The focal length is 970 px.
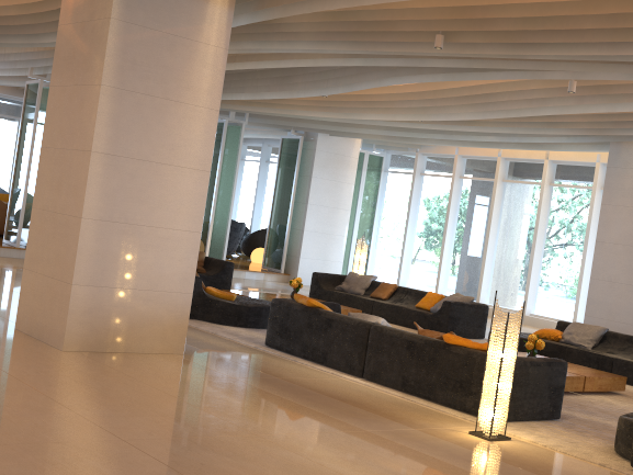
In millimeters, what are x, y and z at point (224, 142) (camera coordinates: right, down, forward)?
(-1960, -2058, 21454)

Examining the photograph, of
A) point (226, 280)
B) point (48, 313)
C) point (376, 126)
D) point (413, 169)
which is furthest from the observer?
point (413, 169)

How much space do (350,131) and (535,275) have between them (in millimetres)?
5010

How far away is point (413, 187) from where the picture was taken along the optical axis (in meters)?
23.3

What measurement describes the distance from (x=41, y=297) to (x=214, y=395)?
8.69 feet

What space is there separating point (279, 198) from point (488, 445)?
16061 mm

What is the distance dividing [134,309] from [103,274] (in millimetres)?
479

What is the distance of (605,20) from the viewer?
8.62 m

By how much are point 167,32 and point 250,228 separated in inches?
763

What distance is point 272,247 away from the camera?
2320 centimetres

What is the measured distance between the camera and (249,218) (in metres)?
29.5

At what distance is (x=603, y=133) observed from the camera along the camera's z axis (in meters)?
14.7

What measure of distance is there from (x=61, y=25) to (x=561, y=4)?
5.02 meters

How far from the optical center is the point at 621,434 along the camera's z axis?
7.60 meters

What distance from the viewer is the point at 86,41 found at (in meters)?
9.74

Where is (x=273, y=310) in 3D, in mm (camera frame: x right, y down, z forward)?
(-481, 845, 11317)

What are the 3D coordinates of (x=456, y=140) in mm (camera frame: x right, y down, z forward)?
(2899, -2001, 19973)

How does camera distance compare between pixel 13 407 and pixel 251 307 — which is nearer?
pixel 13 407

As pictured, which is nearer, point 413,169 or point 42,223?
point 42,223

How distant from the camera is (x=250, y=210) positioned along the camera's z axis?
96.8ft

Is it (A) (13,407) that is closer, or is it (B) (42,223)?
(A) (13,407)

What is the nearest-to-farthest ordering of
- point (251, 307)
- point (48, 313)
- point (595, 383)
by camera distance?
point (48, 313) < point (595, 383) < point (251, 307)

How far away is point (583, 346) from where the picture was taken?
1328cm
